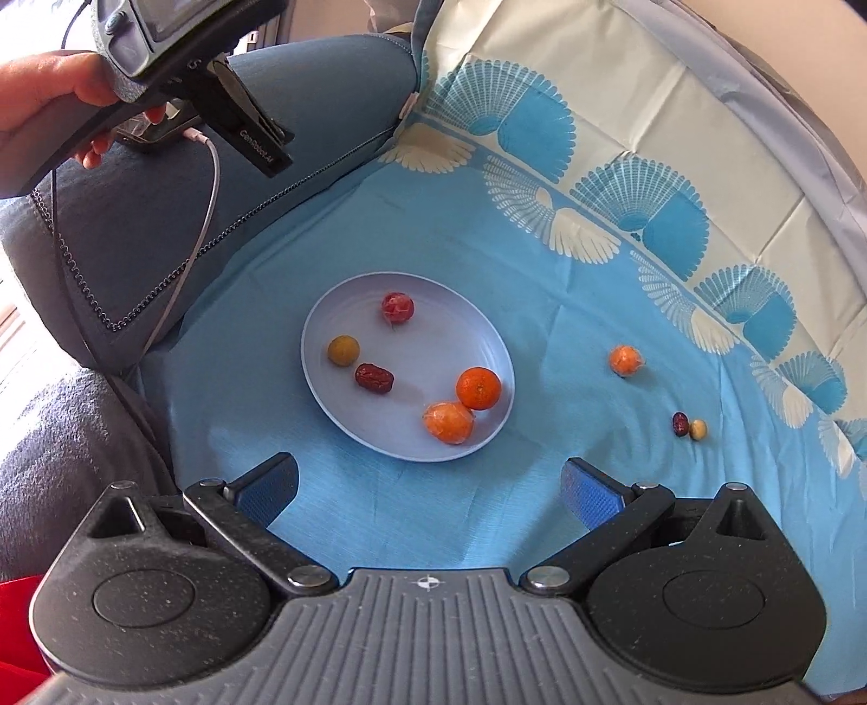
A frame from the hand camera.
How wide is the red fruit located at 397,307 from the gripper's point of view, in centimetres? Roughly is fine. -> Probably around 3cm.
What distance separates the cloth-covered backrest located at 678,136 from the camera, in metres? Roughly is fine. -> 0.49m, roughly.
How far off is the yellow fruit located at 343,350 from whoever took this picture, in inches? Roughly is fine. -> It's about 13in away.
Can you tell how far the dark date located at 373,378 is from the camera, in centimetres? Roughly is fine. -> Approximately 33cm.
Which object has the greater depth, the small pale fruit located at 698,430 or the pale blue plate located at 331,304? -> That's the small pale fruit.
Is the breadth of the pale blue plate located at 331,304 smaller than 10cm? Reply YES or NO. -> NO
